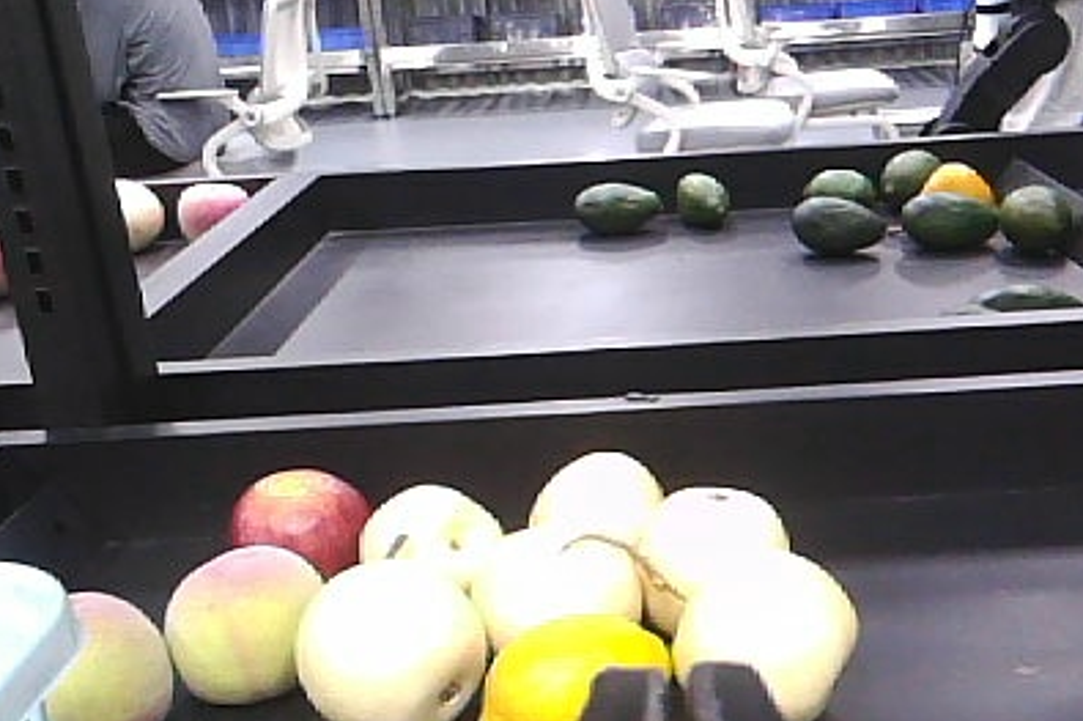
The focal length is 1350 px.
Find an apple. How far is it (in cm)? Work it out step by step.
Pixel: (228, 623)
Edge pixels: (215, 703), (257, 547)
Size in pixels = √((257 - 215)² + (703 - 547)²) = 162 px
True size ≈ 7.8 cm
Depth = focal length × true size / size in pixels = 1350 × 7.8 / 162 = 65.0 cm
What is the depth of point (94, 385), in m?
0.86
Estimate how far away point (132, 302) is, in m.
0.91
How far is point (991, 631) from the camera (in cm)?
69.4
